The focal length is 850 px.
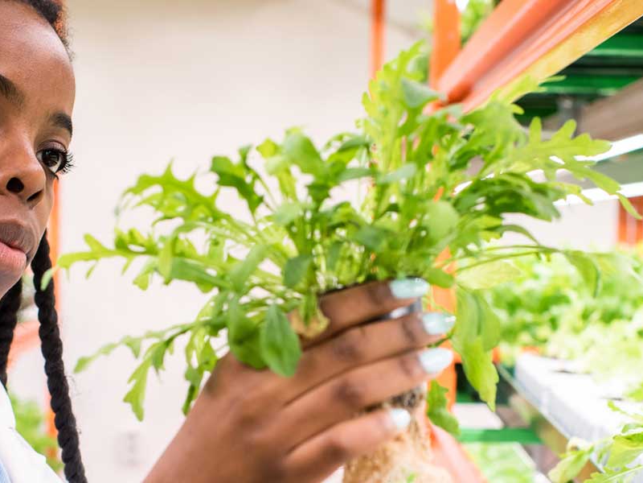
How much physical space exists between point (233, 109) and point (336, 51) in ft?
2.47

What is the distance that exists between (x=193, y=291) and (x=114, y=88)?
4.42ft

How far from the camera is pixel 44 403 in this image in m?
4.90

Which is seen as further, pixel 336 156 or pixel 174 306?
pixel 174 306

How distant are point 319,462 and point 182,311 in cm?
457

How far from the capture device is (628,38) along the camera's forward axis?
68.7 inches

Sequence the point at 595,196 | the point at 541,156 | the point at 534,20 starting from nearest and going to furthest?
the point at 541,156
the point at 534,20
the point at 595,196

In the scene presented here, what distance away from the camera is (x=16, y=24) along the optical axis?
845 millimetres

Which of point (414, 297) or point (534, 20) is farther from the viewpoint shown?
point (534, 20)

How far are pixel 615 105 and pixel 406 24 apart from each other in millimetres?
3707

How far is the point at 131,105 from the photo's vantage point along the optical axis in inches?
205

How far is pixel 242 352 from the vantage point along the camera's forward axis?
0.79 meters

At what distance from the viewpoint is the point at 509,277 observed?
924 mm

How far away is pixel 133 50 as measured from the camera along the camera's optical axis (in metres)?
5.22

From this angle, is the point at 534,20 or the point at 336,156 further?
the point at 534,20

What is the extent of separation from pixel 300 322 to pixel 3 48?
15.7 inches

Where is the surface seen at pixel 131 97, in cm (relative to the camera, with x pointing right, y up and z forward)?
(-119, 89, 521)

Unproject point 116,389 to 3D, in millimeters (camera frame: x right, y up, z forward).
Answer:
(-1291, -925, 5234)

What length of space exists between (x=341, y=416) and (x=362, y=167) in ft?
0.76

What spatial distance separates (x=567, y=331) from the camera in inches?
110

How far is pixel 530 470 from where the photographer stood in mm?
3313

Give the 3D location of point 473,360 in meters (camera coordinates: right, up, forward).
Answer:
(0.15, -0.12, 0.84)

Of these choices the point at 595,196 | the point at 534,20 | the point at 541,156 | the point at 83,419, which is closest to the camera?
the point at 541,156
